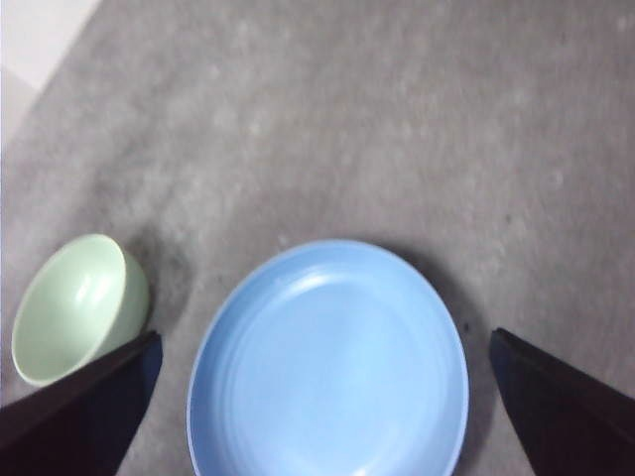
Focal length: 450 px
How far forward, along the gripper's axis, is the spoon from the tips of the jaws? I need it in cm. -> no spoon visible
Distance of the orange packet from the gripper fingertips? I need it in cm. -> not in frame
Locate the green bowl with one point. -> (79,307)
